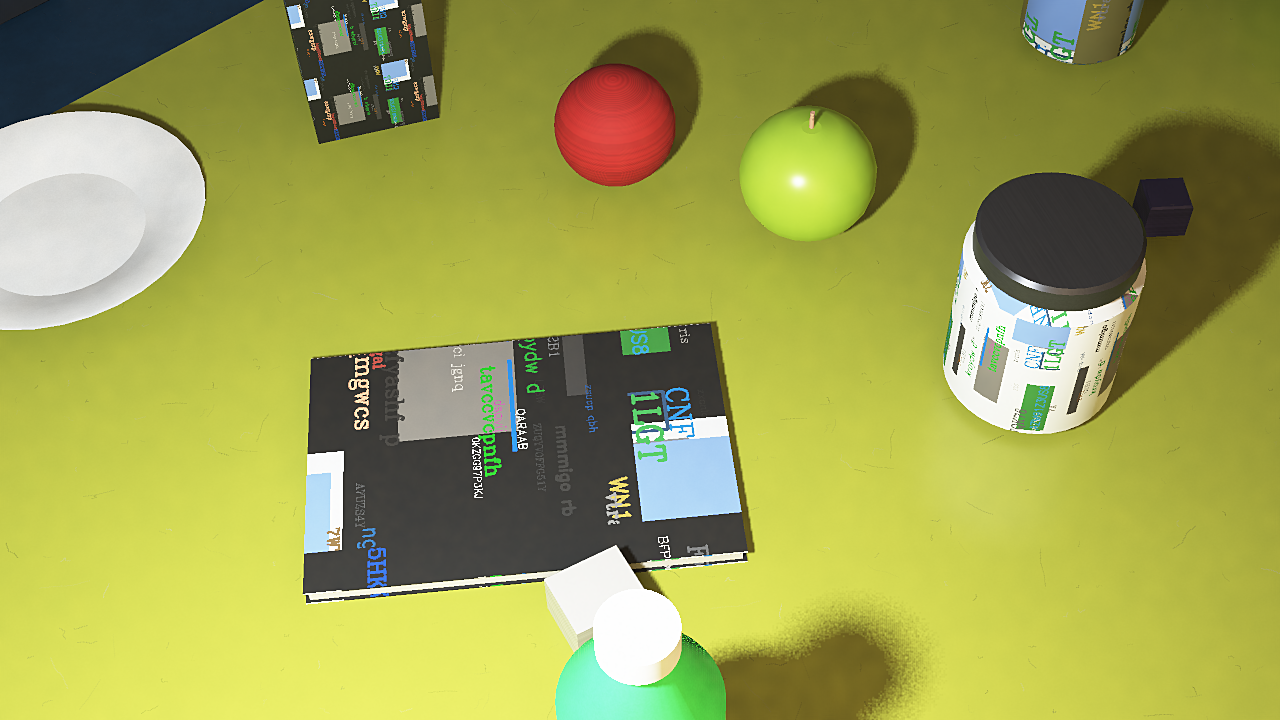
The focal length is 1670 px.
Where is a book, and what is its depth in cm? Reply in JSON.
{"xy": [516, 462], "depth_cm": 80.4}
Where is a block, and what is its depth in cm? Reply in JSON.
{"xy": [1163, 206], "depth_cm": 88.2}
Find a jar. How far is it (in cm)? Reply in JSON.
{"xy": [1044, 302], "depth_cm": 74.4}
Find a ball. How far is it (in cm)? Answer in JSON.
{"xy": [615, 125], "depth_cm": 88.3}
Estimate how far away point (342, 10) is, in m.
0.90
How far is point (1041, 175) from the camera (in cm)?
78.2
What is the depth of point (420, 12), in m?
0.91
